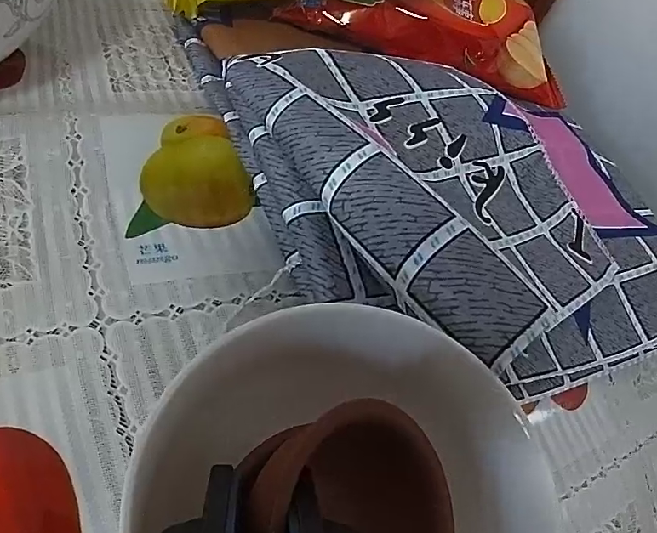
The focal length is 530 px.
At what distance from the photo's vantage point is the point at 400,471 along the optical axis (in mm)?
127

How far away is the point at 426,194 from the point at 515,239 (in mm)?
90

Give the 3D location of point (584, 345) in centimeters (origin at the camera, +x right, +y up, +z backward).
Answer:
(13.0, -3.5, -24.1)

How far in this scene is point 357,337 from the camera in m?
0.144

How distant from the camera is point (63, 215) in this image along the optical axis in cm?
19.3

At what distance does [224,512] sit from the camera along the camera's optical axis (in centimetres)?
8.7

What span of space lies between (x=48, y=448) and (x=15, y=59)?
0.729ft

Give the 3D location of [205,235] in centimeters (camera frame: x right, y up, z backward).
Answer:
(-5.1, 1.4, -21.5)

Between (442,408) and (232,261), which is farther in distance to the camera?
(232,261)

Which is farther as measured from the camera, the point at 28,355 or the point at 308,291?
the point at 308,291

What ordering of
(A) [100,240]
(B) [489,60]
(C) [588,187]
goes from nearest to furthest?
(A) [100,240], (C) [588,187], (B) [489,60]

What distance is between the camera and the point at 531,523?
5.23 inches

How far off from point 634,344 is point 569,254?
0.061 meters

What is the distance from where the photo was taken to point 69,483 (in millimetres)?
138

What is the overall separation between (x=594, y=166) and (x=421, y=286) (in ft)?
0.707

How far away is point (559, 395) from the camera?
238mm

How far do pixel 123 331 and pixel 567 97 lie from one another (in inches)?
19.83

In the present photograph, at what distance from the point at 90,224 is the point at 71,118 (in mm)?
67

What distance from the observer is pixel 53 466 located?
0.455 ft

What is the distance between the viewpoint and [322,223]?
0.203m

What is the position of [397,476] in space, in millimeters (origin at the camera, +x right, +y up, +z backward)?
(19, -53, -126)

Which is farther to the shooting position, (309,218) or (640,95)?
(640,95)

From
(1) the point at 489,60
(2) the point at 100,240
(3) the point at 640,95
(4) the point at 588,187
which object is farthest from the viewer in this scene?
(3) the point at 640,95
